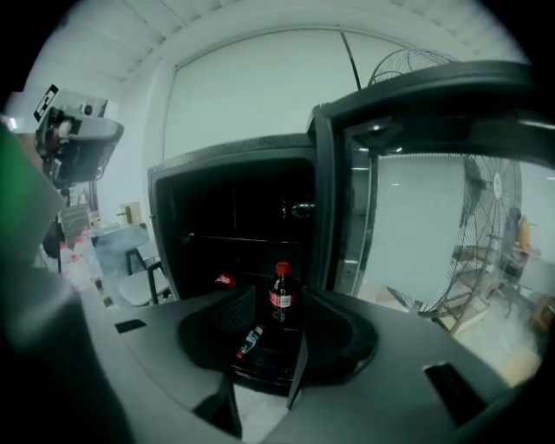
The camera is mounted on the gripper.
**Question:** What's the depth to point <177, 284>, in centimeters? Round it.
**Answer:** 26 cm

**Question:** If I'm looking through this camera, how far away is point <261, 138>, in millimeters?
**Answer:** 150 mm

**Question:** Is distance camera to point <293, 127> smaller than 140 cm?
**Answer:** yes

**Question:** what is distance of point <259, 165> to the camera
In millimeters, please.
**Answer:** 171 mm

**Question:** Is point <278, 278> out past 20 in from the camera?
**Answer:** no

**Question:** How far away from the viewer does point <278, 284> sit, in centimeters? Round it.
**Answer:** 25 cm

